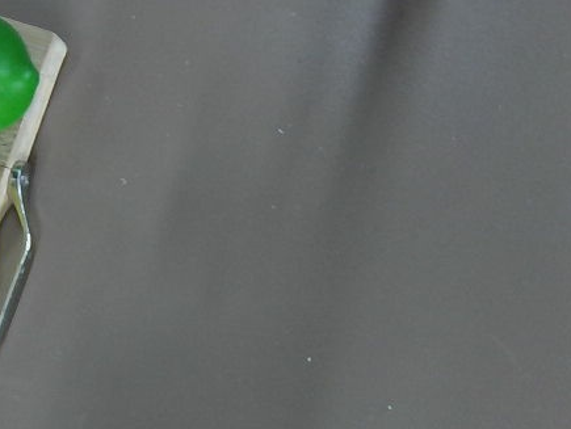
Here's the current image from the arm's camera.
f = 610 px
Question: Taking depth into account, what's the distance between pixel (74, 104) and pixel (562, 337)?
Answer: Estimated: 0.239 m.

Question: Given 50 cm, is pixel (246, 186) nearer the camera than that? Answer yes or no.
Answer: yes

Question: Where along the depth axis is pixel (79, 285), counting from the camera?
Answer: About 0.269 m.

